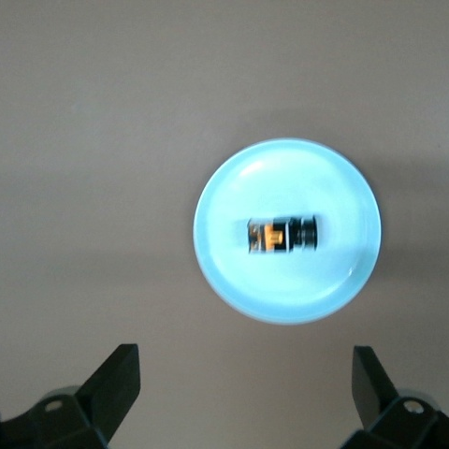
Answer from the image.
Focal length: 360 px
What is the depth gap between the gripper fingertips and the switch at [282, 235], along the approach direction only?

180 millimeters

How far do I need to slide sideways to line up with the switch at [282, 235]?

22 millimeters right

